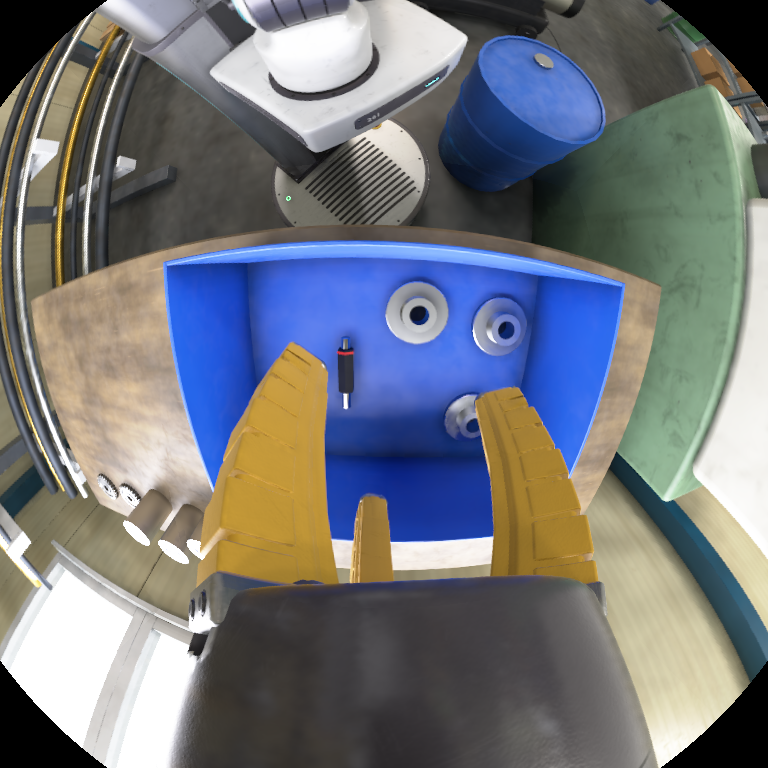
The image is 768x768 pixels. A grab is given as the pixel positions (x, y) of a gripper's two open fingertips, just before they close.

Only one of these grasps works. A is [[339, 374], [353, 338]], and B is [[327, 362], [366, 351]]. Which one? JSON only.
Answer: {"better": "B", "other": "finger_hits_object"}

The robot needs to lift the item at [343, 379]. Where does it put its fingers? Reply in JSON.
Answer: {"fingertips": [[331, 370], [362, 371]]}

